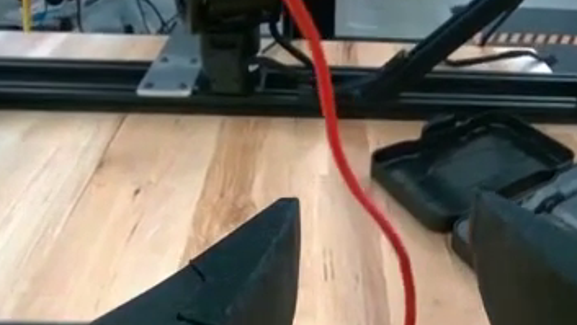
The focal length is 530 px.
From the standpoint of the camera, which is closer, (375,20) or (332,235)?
(332,235)

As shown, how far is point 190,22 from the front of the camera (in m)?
0.47

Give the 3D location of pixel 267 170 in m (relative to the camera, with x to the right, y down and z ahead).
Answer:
(-0.016, 0.006, 0.439)

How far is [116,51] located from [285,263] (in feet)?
1.90

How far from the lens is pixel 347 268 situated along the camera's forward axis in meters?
0.35

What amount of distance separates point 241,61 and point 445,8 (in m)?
2.58

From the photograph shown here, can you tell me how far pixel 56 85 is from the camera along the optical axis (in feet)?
1.72

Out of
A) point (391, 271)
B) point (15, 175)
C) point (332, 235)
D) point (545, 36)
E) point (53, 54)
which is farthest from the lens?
point (545, 36)

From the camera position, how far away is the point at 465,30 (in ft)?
1.46

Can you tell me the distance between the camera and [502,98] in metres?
0.50

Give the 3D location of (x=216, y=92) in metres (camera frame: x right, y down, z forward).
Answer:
(-0.067, -0.067, 0.506)

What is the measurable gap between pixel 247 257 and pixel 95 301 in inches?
11.49

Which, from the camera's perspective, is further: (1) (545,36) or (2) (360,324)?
(1) (545,36)

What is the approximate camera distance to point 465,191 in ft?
1.31

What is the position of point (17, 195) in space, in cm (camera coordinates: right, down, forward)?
(-20.1, 2.3, 41.9)

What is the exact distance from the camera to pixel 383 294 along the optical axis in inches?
13.13

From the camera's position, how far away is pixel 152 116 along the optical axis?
1.658 feet

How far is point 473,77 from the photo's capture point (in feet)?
1.75

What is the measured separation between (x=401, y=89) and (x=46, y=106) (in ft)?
1.09

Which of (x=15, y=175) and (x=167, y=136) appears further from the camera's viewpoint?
(x=167, y=136)

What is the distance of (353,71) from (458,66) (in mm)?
136

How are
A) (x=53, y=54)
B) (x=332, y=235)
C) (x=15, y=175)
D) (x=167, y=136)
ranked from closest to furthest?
1. (x=332, y=235)
2. (x=15, y=175)
3. (x=167, y=136)
4. (x=53, y=54)

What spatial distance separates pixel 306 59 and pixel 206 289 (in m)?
0.49
